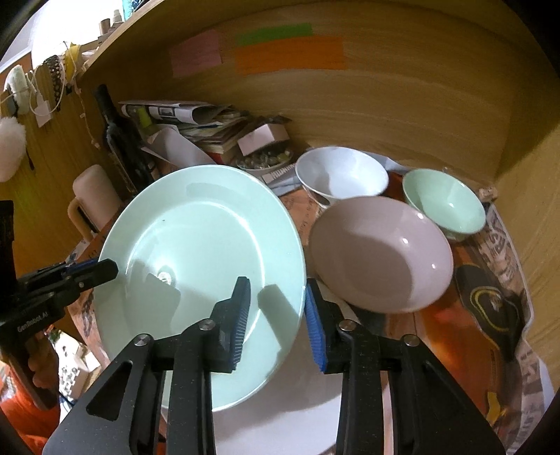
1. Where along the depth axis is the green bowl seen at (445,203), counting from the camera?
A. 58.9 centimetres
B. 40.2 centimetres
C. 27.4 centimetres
C
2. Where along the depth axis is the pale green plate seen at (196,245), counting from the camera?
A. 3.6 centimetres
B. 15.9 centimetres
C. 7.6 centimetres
B
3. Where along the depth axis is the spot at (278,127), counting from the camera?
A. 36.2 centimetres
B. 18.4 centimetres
A
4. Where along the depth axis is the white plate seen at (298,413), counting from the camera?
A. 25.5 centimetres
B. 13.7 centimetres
B
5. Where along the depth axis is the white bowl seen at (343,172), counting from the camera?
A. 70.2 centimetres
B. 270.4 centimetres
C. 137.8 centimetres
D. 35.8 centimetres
D
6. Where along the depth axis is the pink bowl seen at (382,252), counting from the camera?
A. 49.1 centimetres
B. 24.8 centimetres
B
